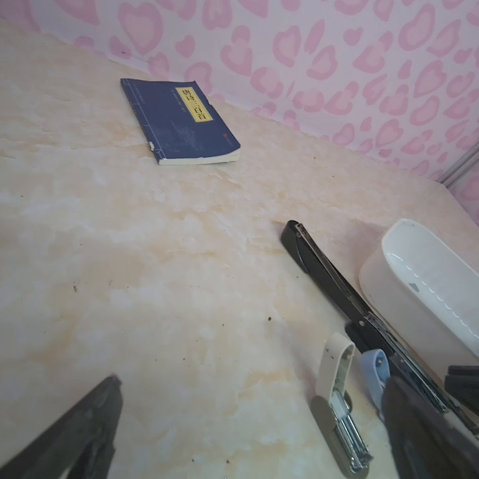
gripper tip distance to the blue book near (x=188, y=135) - 0.380 m
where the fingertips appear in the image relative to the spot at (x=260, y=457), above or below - above
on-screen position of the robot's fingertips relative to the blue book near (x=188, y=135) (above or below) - below
